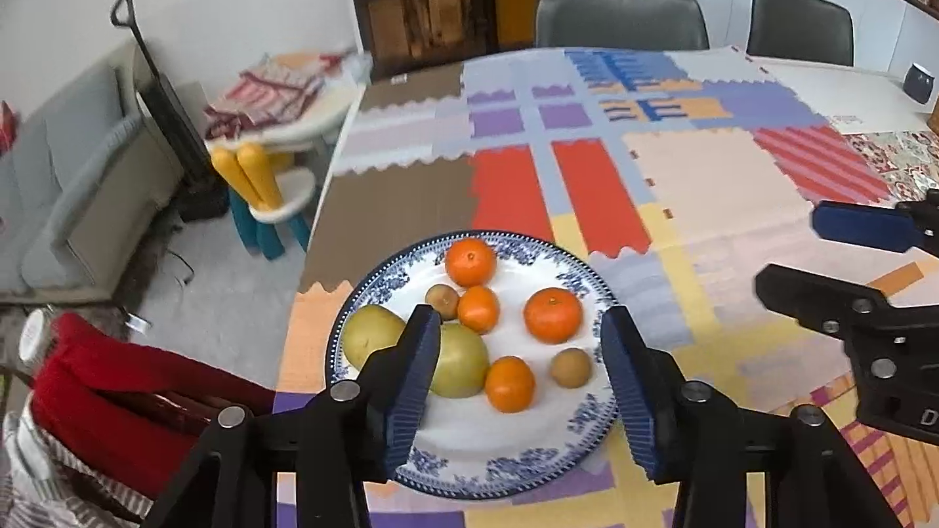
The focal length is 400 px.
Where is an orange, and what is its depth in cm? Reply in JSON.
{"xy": [508, 381], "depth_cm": 23.2}
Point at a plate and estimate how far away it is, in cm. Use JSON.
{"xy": [472, 452], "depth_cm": 22.0}
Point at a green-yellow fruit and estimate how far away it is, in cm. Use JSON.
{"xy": [373, 328], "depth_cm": 24.1}
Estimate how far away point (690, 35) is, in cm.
71.2
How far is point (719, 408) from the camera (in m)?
0.07
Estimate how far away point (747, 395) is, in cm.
23.7
